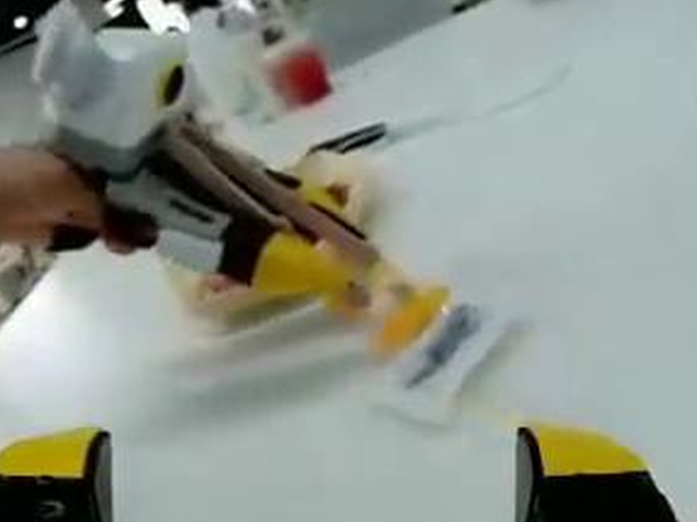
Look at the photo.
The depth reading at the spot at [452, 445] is 21.4 cm.
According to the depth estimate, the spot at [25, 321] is 70.8 cm from the camera.
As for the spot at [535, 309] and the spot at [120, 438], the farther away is the spot at [120, 438].
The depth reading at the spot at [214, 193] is 25.5 cm.
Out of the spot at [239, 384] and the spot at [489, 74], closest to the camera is the spot at [239, 384].
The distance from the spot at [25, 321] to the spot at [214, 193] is 65.1 cm.
